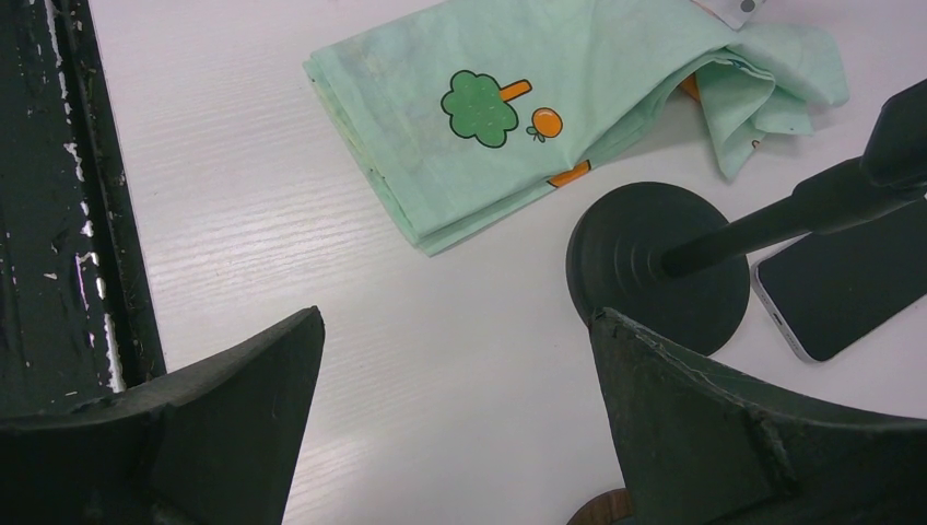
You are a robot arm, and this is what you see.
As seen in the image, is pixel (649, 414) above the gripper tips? no
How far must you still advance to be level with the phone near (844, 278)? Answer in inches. 4.0 in
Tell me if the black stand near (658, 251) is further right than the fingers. yes
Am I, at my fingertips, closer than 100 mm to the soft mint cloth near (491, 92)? no
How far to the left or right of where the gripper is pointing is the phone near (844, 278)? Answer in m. right 0.247 m
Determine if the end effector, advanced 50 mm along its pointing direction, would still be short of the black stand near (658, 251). yes
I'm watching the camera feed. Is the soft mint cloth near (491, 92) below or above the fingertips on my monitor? above
